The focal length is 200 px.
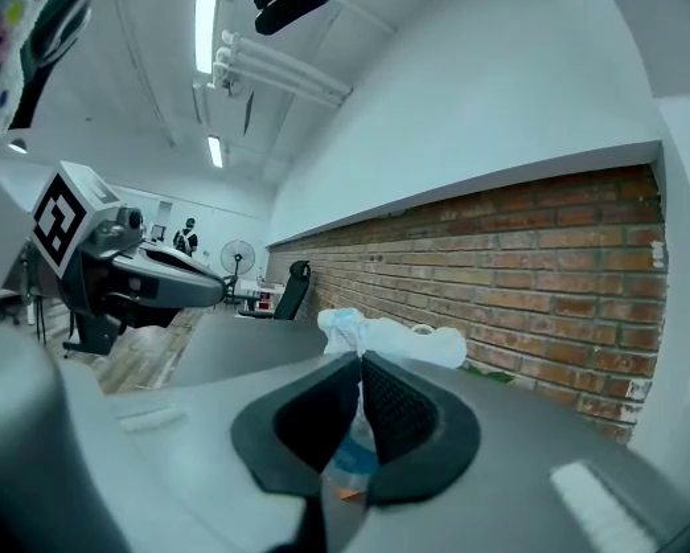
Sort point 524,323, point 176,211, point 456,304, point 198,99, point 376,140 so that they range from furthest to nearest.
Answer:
point 176,211, point 198,99, point 376,140, point 456,304, point 524,323

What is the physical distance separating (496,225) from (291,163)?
154.61 inches

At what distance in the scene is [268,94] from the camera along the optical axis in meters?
1.94

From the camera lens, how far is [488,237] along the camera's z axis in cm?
56.1

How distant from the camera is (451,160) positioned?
54.8 cm

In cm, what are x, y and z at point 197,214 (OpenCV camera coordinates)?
(-357.8, -138.5, 414.0)

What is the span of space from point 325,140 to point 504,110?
185.7 cm

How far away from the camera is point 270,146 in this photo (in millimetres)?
3180

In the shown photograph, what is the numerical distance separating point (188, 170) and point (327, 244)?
16.118ft

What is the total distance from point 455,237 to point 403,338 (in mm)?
701

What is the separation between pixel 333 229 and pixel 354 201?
566mm

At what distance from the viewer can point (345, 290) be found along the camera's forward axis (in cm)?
134.4

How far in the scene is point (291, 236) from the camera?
2364 millimetres

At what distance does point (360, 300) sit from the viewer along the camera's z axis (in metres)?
1.18

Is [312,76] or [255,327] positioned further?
[312,76]

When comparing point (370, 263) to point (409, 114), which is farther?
point (370, 263)

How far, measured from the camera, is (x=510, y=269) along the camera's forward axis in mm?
492

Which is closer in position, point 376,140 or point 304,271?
point 376,140

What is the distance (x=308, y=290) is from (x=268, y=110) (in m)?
2.62

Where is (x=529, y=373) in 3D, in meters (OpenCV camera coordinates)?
(0.500, 0.288, 0.407)

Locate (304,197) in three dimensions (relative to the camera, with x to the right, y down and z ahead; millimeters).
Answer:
(-455, -859, 2091)

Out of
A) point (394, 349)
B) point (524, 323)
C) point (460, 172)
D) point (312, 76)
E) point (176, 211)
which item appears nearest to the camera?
point (394, 349)

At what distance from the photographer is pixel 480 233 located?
586 millimetres
